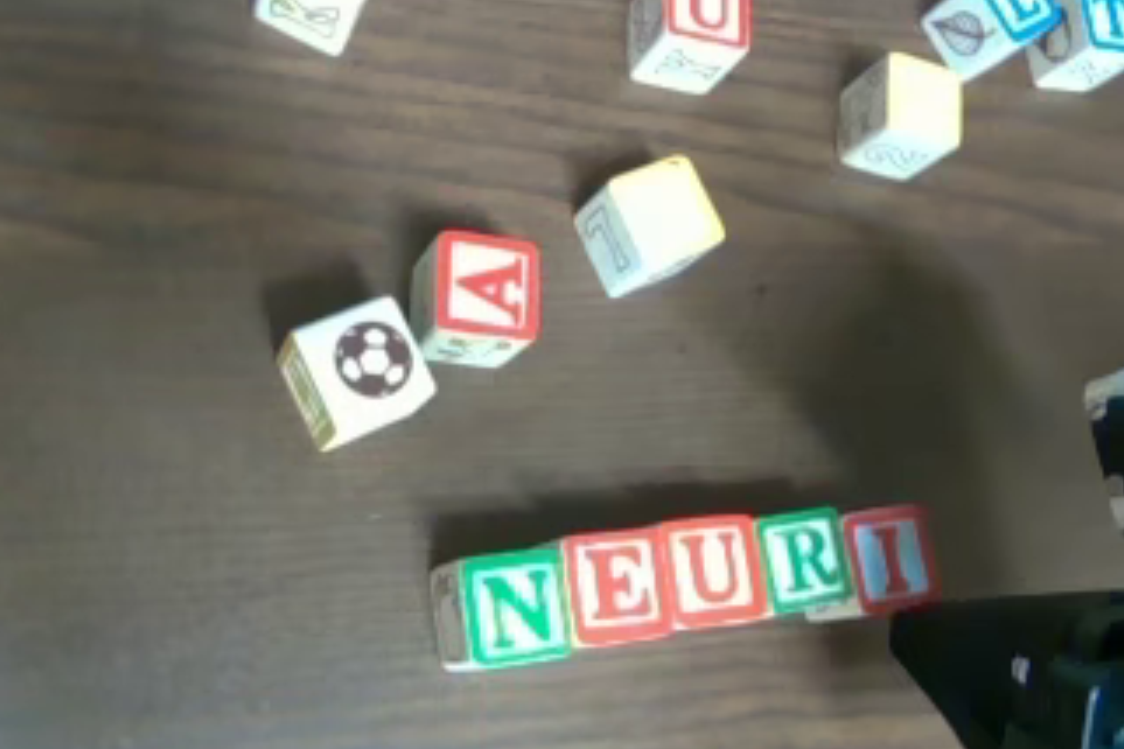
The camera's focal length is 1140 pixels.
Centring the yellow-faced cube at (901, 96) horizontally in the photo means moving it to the left.
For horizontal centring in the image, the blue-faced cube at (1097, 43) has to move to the left.
